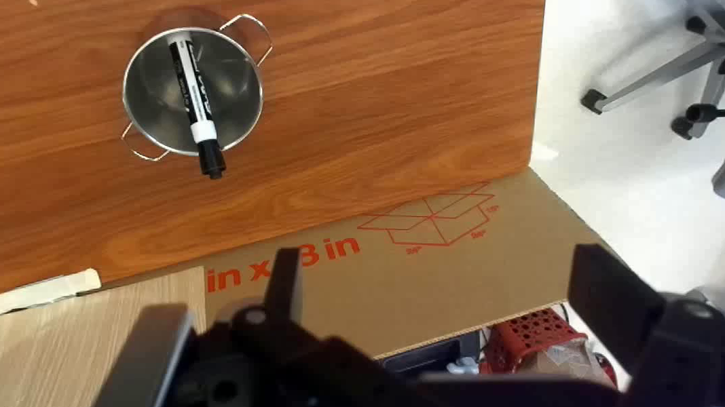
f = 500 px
Depth reading at the cardboard sheet at (406, 287) in m?
About 0.45 meters
Depth reading at point (175, 196) in m?
About 0.46 meters
Depth reading at the marker at (191, 90) in m?
About 0.35 meters
Depth reading at point (531, 262) in m?
About 0.45 meters
